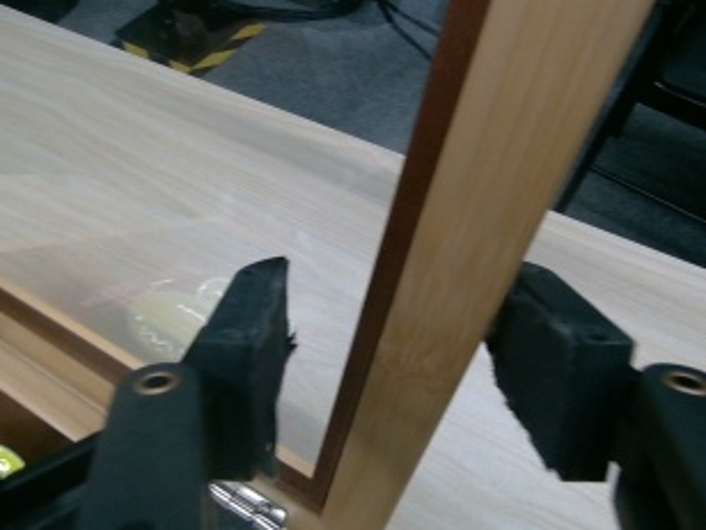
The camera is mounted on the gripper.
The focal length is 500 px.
The depth of the surface at [292, 69] is 144.1 cm.
The vector from the surface at [528, 223] to the surface at [438, 258] has a length of 1.4 cm.
The distance between the lens and the surface at [438, 258] is 7.5 cm.
Measured point to point, the surface at [216, 237] and the surface at [292, 69] are 126.0 cm apart.
In camera coordinates, the surface at [528, 223] has a depth of 7.2 cm.
The distance between the lens and the surface at [599, 223] is 115.3 cm.
A string stretched from the surface at [599, 223] to the surface at [477, 177] would measure 122.5 cm.
